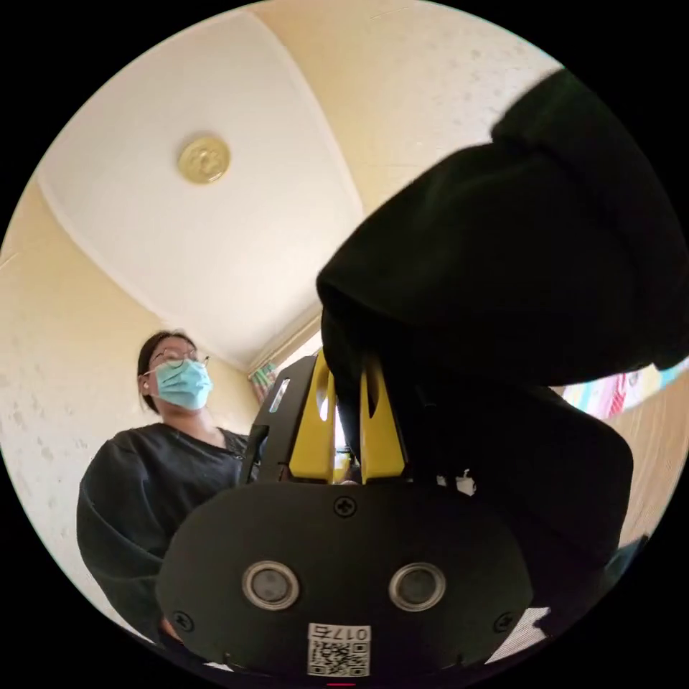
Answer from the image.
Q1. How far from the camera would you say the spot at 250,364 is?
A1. 279.1 centimetres

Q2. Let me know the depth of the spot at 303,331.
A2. 265.0 centimetres

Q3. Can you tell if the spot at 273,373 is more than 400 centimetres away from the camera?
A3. No

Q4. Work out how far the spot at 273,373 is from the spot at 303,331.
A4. 69.0 centimetres

